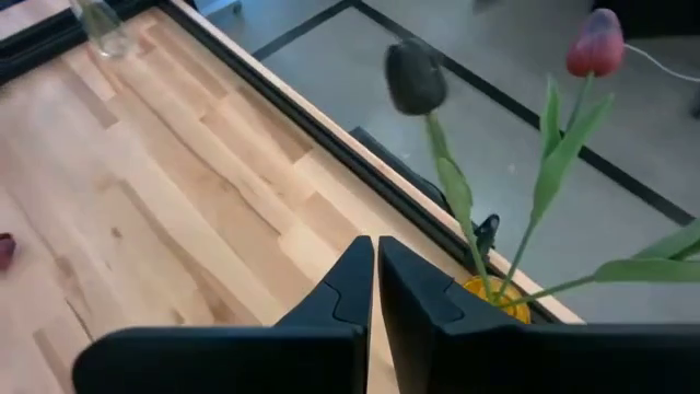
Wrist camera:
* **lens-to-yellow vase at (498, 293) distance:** 12.5 inches.
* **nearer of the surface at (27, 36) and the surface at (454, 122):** The surface at (27, 36).
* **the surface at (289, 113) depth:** 20.7 inches.
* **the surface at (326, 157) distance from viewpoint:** 19.7 inches.
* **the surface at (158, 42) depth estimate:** 24.2 inches.
